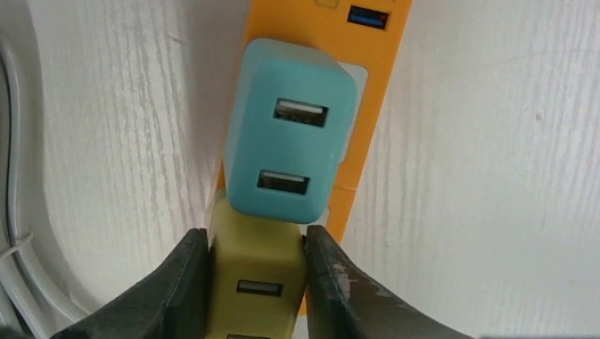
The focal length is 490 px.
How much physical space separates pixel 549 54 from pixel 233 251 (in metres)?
0.152

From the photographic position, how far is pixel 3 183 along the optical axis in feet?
0.606

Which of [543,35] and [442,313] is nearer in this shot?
[543,35]

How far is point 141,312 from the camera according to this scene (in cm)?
8.1

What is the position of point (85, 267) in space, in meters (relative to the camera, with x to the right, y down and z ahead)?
(-0.091, 0.042, 0.203)

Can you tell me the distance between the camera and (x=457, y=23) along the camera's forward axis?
0.189 m

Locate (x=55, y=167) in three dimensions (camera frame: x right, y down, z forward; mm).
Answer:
(-96, -1, 186)

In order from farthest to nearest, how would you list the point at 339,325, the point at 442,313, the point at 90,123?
the point at 442,313, the point at 90,123, the point at 339,325

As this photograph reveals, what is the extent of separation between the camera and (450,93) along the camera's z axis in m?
0.198

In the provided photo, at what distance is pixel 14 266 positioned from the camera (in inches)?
7.64

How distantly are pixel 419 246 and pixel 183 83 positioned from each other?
0.123 metres

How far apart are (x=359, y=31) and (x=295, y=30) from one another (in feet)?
0.064

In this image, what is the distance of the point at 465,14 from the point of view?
7.41 inches

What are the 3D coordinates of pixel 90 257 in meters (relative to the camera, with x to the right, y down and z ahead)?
(-0.089, 0.037, 0.201)

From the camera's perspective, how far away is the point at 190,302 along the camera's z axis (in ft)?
0.313

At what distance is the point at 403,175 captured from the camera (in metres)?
0.208

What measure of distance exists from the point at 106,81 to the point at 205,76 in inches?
1.44

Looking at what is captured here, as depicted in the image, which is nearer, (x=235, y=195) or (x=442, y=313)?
(x=235, y=195)

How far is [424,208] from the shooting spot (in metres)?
0.215

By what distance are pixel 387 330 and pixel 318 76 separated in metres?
0.062

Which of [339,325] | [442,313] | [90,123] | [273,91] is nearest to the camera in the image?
[339,325]

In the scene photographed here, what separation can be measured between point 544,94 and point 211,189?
139 millimetres
